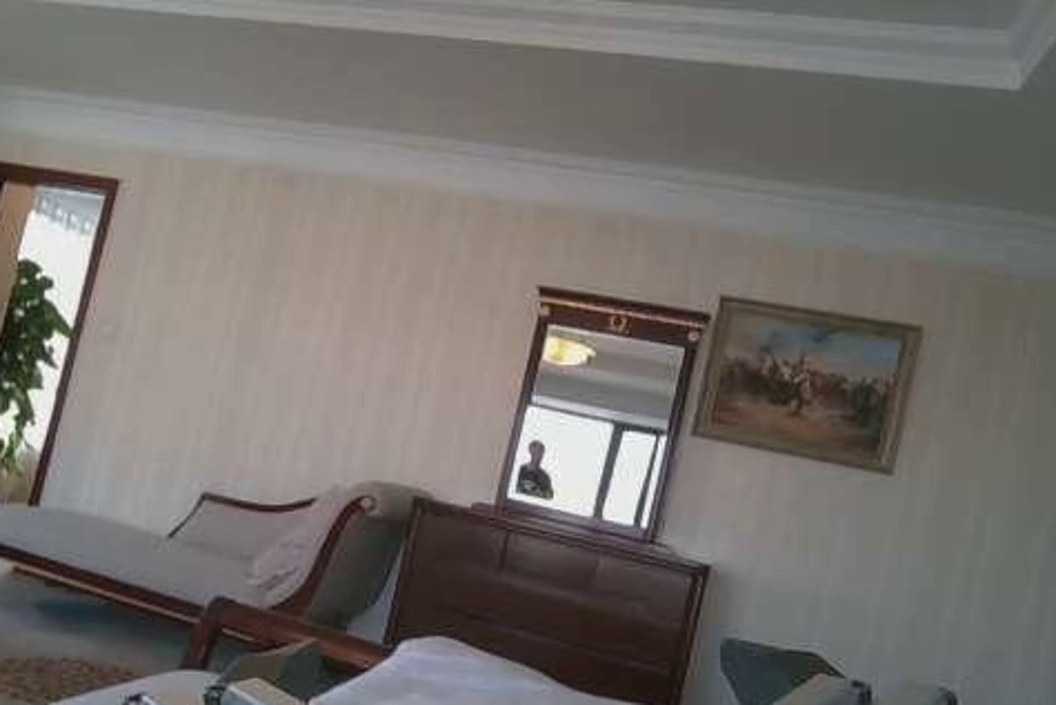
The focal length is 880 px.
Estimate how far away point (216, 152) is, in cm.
421.6
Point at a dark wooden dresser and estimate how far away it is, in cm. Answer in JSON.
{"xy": [592, 610], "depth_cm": 315.8}
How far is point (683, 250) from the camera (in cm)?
365.2
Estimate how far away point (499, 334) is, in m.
3.806
